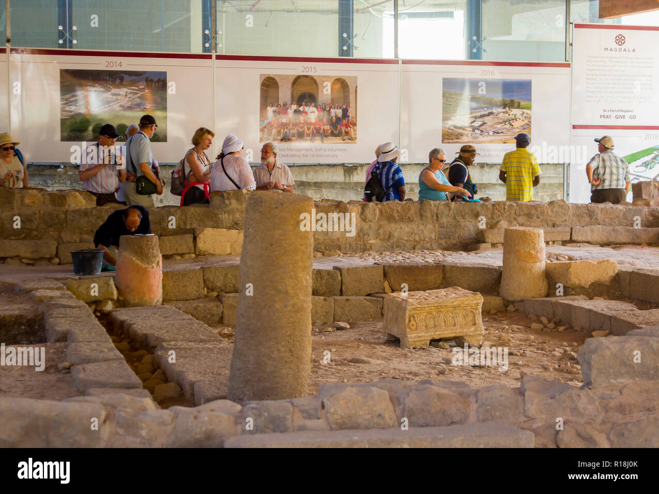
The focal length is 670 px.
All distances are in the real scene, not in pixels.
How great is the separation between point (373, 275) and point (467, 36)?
593cm

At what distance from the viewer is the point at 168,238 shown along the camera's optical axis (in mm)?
9572

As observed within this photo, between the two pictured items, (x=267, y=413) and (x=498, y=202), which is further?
(x=498, y=202)

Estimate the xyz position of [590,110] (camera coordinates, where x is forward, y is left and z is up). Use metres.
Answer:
(12.96, -5.01, 2.62)

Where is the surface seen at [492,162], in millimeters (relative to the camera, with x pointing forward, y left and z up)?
(12782, -3095, 1601)

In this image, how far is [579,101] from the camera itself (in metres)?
12.9

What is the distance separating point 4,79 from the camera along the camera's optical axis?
11.0 m

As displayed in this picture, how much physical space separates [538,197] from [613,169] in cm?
159

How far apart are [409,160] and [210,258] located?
4.63 metres

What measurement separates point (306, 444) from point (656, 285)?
642 cm

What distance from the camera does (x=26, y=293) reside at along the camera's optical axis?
278 inches

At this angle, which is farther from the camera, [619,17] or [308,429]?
[619,17]

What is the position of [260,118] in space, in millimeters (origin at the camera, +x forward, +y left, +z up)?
(11958, 1229, 2288)

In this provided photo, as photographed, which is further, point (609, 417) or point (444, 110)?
point (444, 110)

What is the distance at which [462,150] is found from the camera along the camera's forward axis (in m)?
11.0

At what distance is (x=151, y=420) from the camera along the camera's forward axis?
324cm

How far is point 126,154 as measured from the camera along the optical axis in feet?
29.9

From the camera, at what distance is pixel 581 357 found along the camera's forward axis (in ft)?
13.1

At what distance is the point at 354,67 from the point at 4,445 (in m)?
10.1

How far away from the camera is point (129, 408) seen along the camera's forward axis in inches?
131

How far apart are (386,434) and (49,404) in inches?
65.0
